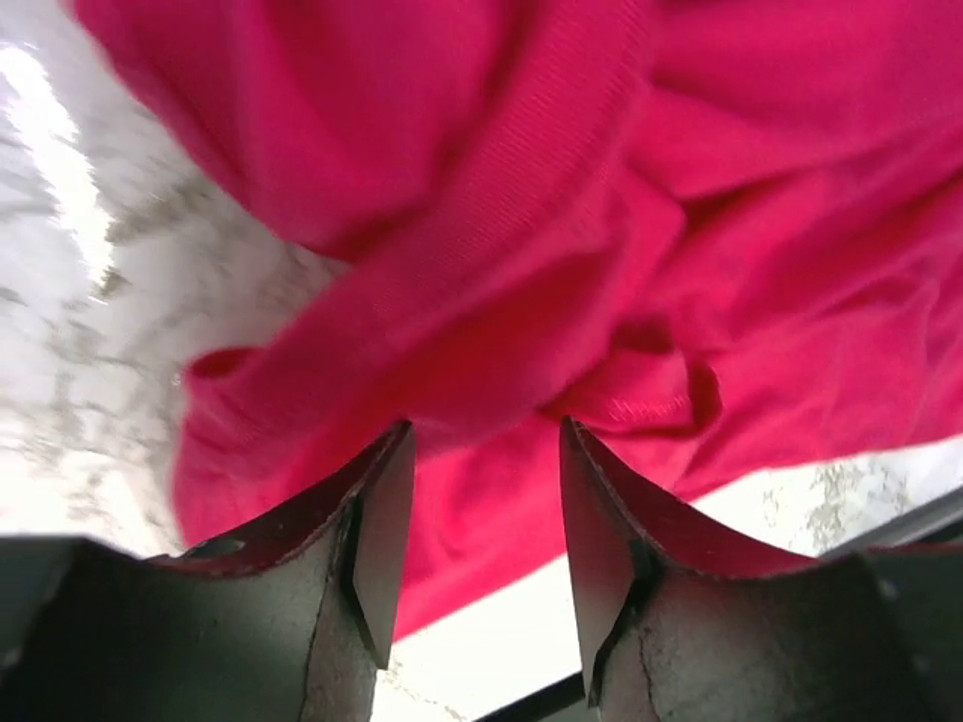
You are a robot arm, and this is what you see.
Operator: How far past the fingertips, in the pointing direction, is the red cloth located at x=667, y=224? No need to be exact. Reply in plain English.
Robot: Looking down the gripper's axis, the fingertips are behind the red cloth located at x=667, y=224 by 0.04 metres.
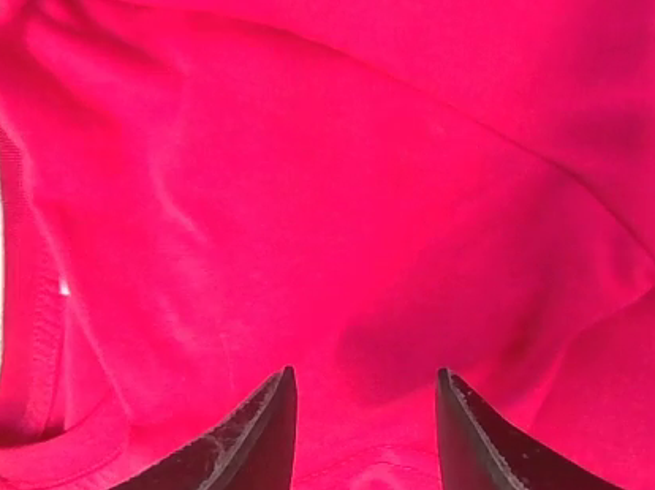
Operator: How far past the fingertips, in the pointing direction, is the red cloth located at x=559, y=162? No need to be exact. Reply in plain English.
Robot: Looking down the gripper's axis, the fingertips are behind the red cloth located at x=559, y=162 by 0.04 metres.
